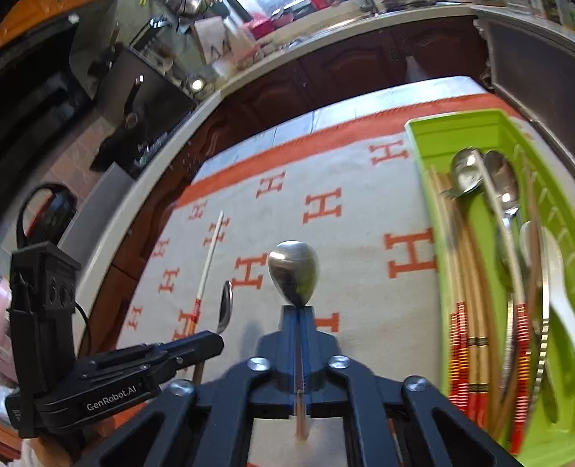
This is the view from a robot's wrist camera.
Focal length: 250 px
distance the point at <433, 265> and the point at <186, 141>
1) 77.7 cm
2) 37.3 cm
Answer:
1) 77.7 cm
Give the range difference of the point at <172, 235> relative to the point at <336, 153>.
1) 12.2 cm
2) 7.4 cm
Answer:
1) 12.2 cm
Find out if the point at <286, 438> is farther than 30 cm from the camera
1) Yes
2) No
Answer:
2) No
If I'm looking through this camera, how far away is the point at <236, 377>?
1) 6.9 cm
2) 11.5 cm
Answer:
1) 6.9 cm
